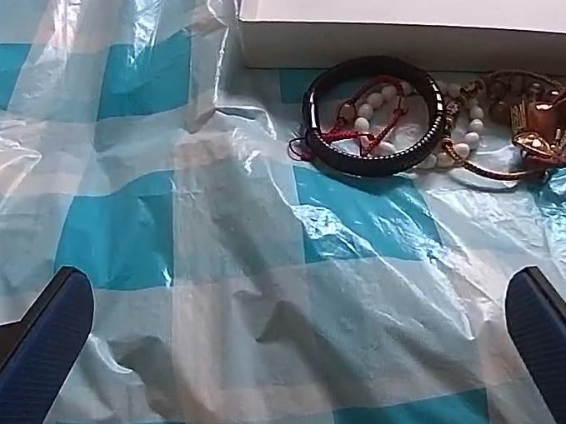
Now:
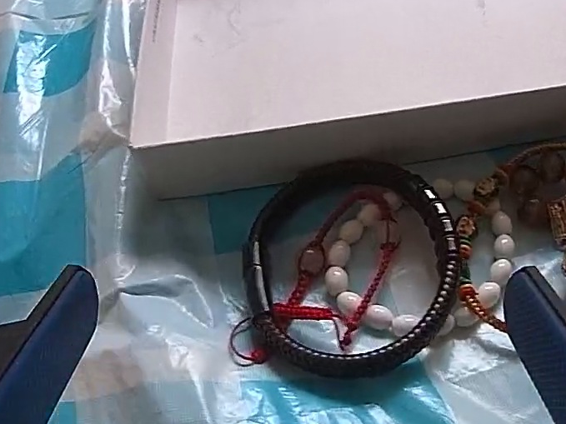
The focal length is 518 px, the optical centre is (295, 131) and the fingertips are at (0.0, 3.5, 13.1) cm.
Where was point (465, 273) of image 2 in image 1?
[447, 133]
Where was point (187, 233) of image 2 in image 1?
[262, 88]
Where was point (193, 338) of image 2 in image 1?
[263, 142]
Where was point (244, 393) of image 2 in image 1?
[295, 171]
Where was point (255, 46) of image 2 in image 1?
out of view
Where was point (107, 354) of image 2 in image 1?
[202, 141]
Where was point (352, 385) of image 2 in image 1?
[364, 180]
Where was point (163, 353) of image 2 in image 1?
[243, 144]
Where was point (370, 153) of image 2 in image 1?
[396, 55]
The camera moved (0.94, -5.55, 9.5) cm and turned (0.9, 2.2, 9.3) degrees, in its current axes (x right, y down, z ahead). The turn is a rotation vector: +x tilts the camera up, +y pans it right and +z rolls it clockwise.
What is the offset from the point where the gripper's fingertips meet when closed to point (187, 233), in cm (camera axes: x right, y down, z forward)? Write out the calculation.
In image 1: (262, 88)
Lens distortion: small
With the camera's turn undone = (262, 88) rotated by (-0.9, -2.2, -9.3) degrees = (236, 104)
Parallax in y = 104 − 233 = -129 px
Pixels from centre = 104 − 131 = -27 px
Depth = (focal length × move down − pixels from centre × move ahead) / parallax = (518 × (-5.55) − (-27) × 9.5) / (-129) = (-2874.9 − (-256.5)) / (-129) = -2618.4 / (-129) = 20.3 cm
Right of the camera ≈ -4.4 cm
Down from the camera ≈ 4.1 cm
From the fingertips = (right, down, depth) − fingertips = (-4.4, 4.1, 20.3) − (0.0, 3.5, 13.1) = (-4.4, 0.6, 7.2) cm
Between the fingers? no
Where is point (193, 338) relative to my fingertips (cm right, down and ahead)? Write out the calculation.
In image 1: (263, 142)
Lens distortion: too large to triangulate
Estimated depth ≈ 15.4 cm
Right of the camera ≈ -3.3 cm
Down from the camera ≈ 6.6 cm
From the fingertips = (right, down, depth) − fingertips = (-3.3, 6.6, 15.4) − (0.0, 3.5, 13.1) = (-3.3, 3.1, 2.3) cm
Between the fingers? no
